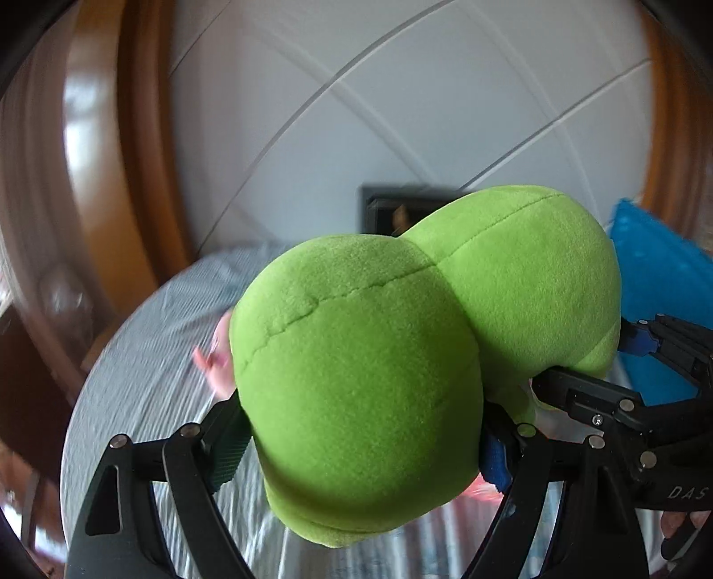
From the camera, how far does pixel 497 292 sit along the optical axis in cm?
7.4

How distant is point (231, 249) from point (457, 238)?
0.725 m

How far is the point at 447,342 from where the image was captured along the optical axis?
7.4 cm

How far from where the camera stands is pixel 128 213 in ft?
1.675

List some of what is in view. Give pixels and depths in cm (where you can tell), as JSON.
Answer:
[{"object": "grey striped cloth", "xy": [147, 356], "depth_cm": 38.2}, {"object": "pink plush", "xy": [218, 360], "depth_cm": 30.2}, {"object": "blue container", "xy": [659, 290]}, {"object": "large green plush toy", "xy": [356, 378], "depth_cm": 6.8}]

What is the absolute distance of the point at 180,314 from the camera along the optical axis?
0.475 metres

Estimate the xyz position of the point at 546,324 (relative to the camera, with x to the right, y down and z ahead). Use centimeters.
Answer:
(5.9, 0.7, 7.0)

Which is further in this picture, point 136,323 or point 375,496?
point 136,323

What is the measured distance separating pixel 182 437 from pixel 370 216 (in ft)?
1.689

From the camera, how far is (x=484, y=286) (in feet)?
0.246

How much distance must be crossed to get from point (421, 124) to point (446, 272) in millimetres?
625

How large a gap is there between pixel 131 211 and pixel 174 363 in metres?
0.471

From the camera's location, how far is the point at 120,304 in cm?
68.2

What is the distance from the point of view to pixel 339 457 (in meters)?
0.065

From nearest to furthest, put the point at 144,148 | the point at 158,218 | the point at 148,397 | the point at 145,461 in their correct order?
the point at 145,461, the point at 148,397, the point at 144,148, the point at 158,218

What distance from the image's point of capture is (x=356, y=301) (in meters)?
0.074

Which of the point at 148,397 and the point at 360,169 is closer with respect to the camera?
the point at 148,397

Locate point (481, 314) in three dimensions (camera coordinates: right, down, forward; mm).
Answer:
(38, 4, 77)
